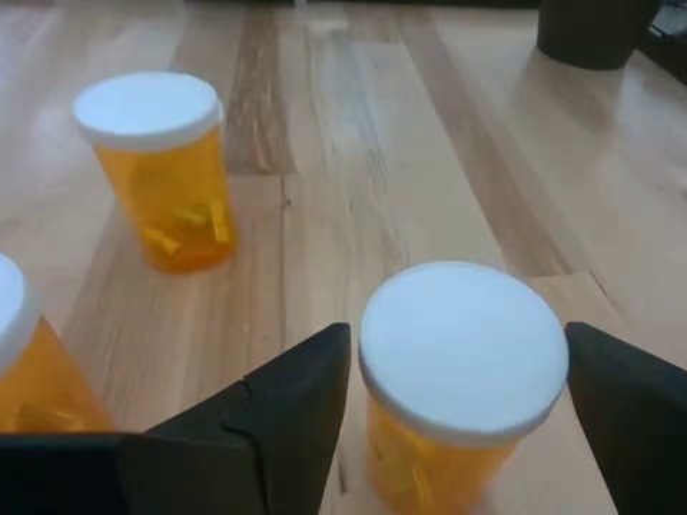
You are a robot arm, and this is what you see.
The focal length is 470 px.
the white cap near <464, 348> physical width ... 4 cm
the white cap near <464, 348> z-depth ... 10 cm
